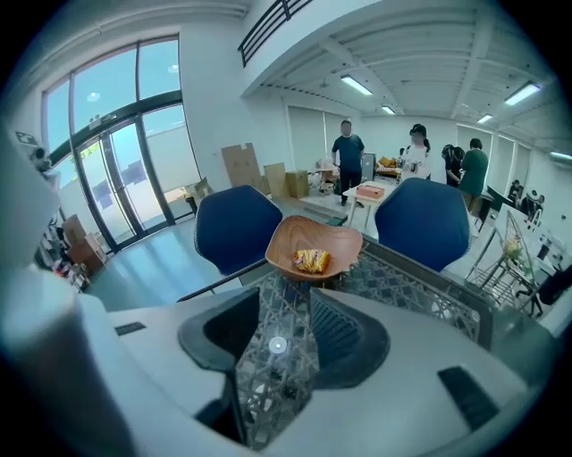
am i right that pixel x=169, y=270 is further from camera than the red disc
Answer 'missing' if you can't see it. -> missing
